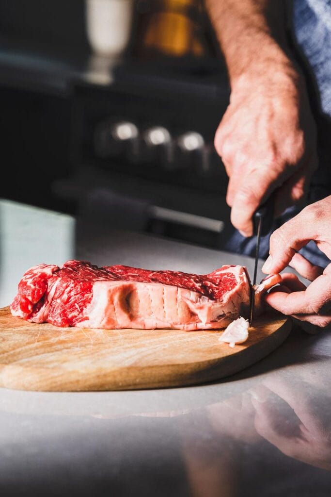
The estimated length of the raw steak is 24.0cm.
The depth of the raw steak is 104.2cm.
